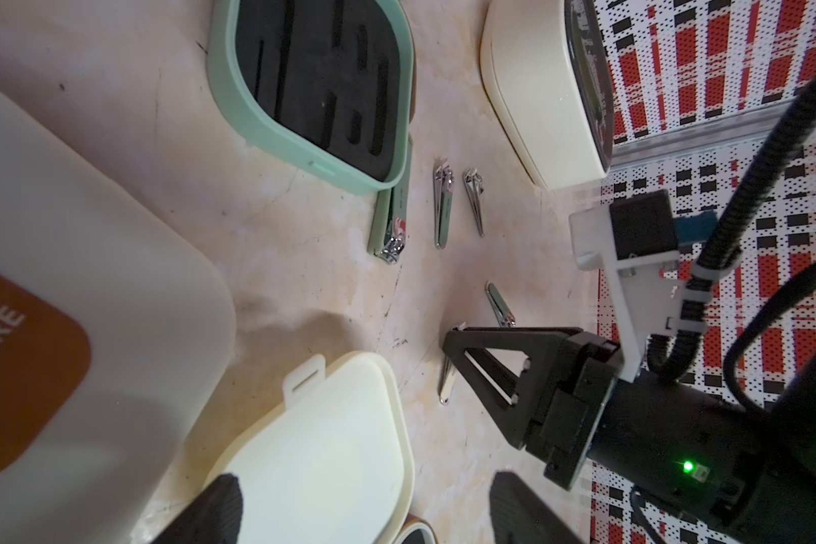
- gripper-frame up/down to the mint-handled clipper @ (388,231): Up: 1.3in
- the mint-handled clipper @ (388,231) horizontal side vs hand: Right
- the lid @ (321,464) left-right relation to gripper: Left
